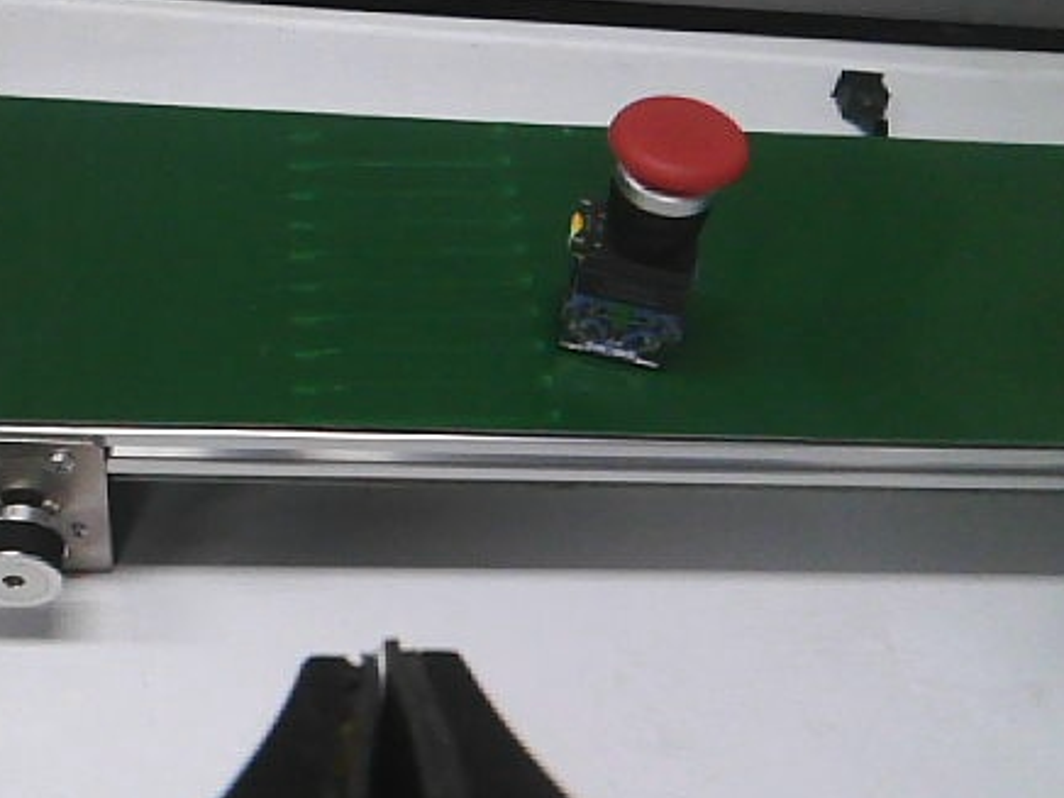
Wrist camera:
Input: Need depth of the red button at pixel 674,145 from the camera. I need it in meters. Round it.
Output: 0.33 m or so.
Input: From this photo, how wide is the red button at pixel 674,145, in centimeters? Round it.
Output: The red button at pixel 674,145: about 4 cm.
